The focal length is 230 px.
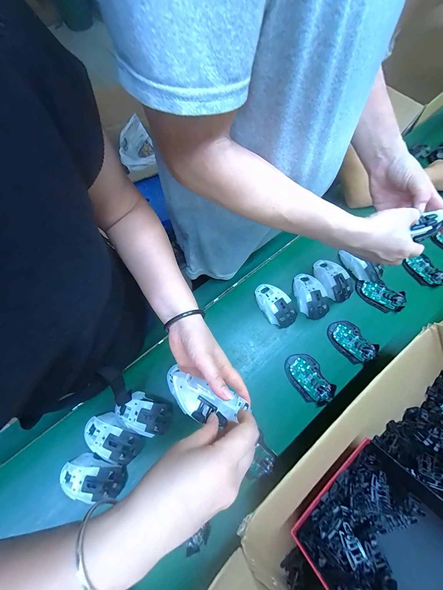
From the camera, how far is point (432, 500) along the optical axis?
0.350 metres

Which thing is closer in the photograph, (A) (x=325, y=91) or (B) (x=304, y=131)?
(A) (x=325, y=91)

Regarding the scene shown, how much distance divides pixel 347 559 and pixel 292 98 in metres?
0.602

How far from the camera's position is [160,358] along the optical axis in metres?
0.514

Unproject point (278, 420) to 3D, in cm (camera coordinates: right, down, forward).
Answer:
(12.2, 26.7, 48.2)

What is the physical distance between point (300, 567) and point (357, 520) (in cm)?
12.5

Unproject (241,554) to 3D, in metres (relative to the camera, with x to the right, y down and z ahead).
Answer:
(0.027, 0.350, 0.306)

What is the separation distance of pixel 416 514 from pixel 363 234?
1.419 feet

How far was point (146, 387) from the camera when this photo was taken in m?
0.488

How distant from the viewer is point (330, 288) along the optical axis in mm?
558

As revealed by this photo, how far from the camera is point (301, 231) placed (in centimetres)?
30.7

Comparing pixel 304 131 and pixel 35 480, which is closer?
pixel 304 131

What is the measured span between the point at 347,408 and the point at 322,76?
45.9 centimetres

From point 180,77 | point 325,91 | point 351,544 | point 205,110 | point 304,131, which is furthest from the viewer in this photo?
point 351,544

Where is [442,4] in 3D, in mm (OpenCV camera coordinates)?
(435, -574, 448)

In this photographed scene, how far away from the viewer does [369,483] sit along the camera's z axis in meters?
0.369

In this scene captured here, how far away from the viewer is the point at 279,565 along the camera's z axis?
36.7 centimetres

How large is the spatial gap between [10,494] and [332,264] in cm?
82.9

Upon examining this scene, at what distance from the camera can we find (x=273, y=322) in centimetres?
53.6

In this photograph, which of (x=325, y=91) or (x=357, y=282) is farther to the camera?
(x=357, y=282)

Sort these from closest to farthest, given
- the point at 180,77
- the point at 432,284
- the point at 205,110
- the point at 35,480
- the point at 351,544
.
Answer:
the point at 180,77
the point at 205,110
the point at 351,544
the point at 35,480
the point at 432,284

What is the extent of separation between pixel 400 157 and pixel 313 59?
0.269 m

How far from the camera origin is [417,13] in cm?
48.0
